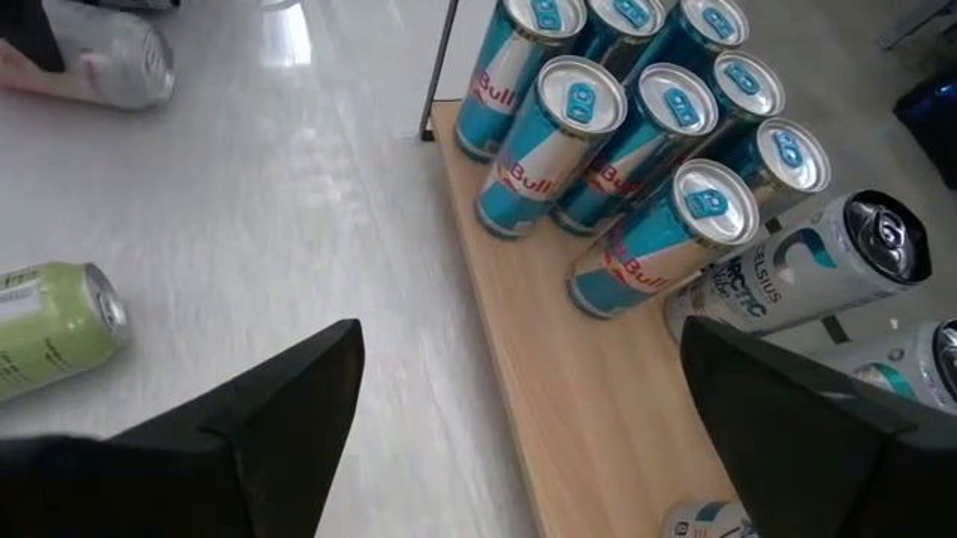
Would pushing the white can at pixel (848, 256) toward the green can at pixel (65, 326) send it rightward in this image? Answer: No
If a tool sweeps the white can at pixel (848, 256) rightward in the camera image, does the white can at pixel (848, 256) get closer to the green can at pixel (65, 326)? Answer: No
